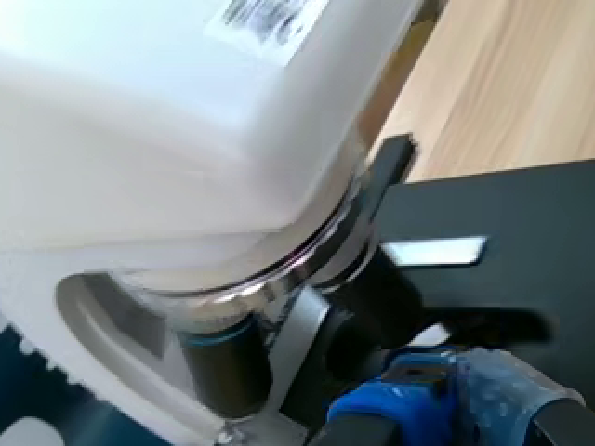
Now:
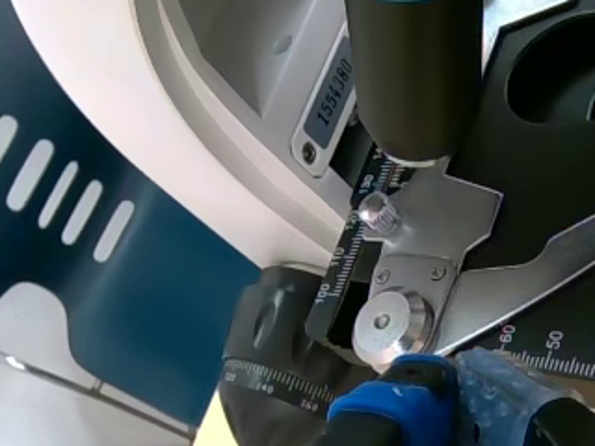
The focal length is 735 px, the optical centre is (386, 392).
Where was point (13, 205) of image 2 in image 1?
[25, 350]
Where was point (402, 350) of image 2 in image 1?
out of view
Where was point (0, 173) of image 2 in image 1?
hidden
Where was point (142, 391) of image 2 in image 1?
out of view
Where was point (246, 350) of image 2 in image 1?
out of view
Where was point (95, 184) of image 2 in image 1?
hidden
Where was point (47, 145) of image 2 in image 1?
hidden
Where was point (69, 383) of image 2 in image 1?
out of view
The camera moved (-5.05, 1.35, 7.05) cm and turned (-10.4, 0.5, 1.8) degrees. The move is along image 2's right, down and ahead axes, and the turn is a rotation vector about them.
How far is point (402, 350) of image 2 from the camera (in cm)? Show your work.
In image 1: out of view, so can't triangulate
Depth ≈ 14.6 cm
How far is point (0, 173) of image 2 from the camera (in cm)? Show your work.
In image 1: hidden, so can't triangulate
Depth ≈ 99.4 cm
